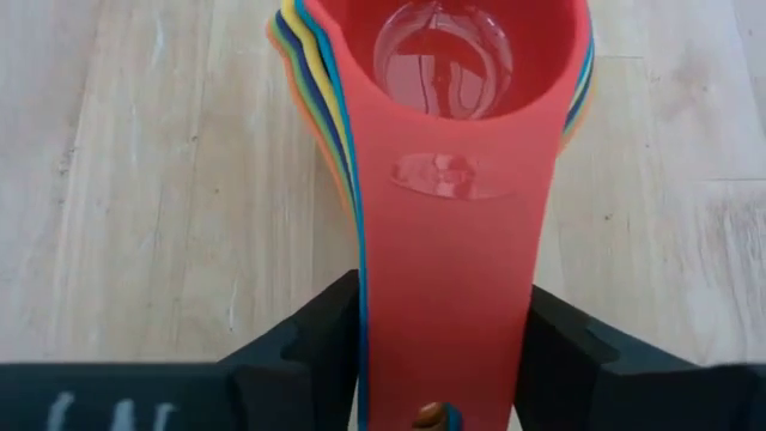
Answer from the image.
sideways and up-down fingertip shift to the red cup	Right by 0.004m / up by 0.029m.
